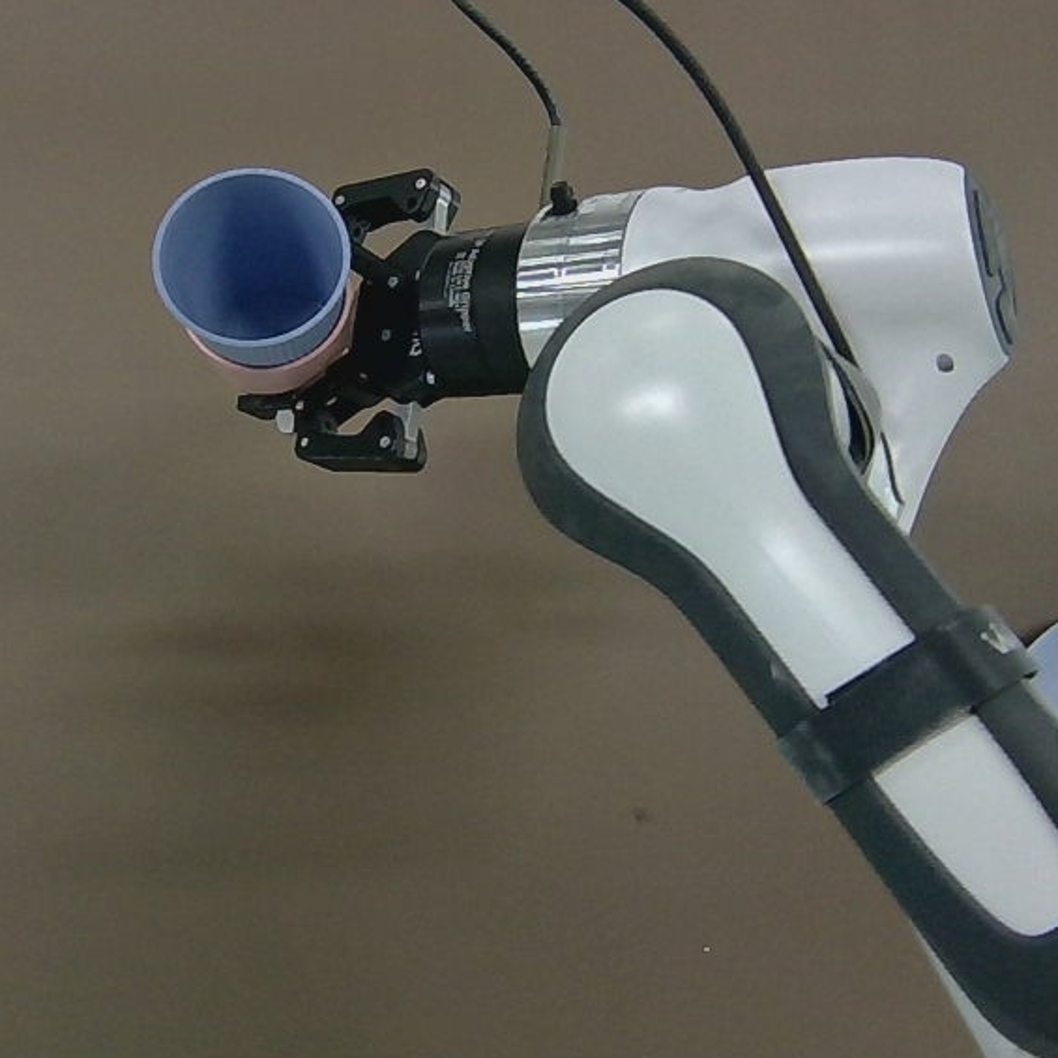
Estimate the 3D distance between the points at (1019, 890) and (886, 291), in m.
0.208
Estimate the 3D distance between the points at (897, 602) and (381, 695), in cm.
53.5
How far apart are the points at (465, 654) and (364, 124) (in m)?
0.370
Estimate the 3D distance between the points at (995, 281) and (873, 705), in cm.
18.0
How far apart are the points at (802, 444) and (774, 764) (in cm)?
53.3
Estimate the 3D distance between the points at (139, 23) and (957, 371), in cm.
65.1
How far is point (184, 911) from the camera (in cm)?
82.9
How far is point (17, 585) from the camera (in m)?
0.851
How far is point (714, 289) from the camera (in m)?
0.384
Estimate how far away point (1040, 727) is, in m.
0.324
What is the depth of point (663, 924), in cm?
82.5
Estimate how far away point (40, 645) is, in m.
0.848
